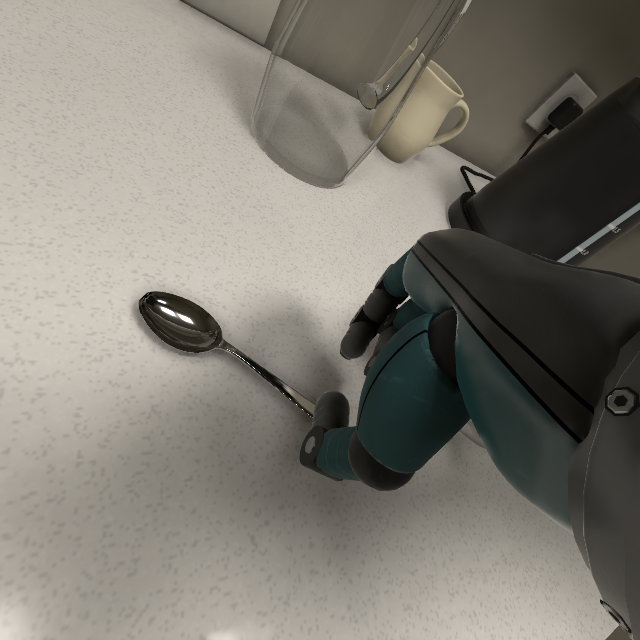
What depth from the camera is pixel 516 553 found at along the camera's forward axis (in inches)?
9.24

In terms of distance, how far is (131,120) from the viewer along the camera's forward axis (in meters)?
0.247

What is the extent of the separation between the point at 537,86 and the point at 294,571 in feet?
2.336

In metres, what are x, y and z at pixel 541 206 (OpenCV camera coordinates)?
(0.241, -0.123, 0.376)

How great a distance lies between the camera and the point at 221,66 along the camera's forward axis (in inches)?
13.78

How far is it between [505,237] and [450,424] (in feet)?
1.260

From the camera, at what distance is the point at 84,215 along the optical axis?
0.631 ft

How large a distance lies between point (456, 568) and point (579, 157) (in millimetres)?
387

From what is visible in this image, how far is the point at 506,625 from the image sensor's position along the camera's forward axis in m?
0.203

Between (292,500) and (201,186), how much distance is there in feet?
0.706

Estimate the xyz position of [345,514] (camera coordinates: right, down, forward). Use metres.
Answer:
(0.014, 0.104, 0.186)

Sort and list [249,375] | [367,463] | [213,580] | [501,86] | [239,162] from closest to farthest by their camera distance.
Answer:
[367,463] → [213,580] → [249,375] → [239,162] → [501,86]

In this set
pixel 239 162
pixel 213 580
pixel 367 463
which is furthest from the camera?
pixel 239 162

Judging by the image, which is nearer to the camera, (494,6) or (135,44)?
(135,44)

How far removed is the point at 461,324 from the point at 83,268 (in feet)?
0.606

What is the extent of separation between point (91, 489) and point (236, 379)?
0.078m

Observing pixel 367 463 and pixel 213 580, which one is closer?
pixel 367 463

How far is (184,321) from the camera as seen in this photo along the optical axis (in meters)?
0.189

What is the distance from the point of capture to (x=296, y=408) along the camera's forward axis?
20.2 cm

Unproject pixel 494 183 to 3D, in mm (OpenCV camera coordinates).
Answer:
(217, -169, 430)

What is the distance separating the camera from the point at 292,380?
0.688 feet

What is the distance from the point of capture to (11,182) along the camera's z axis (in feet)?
0.591
